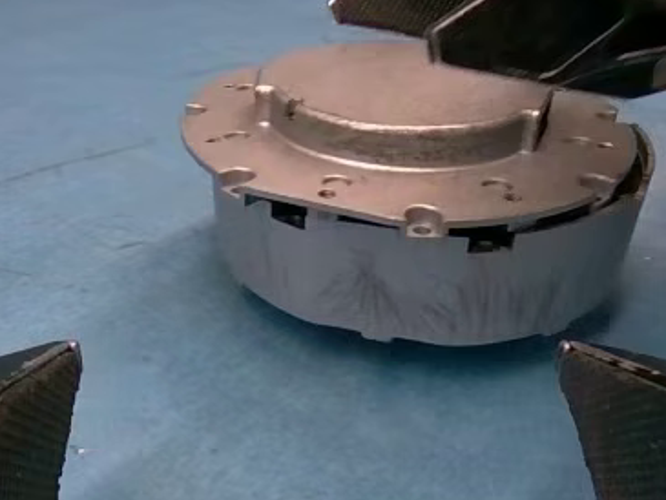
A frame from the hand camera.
- camera-nearest of the point at (104, 165) and the point at (245, 402): The point at (245, 402)
- camera-nearest of the point at (50, 263) and the point at (553, 280): The point at (553, 280)
- measured depth of the point at (97, 325): 154 millimeters
- distance from camera to the point at (582, 278): 143 millimeters
- depth to the point at (517, 285): 135 millimeters
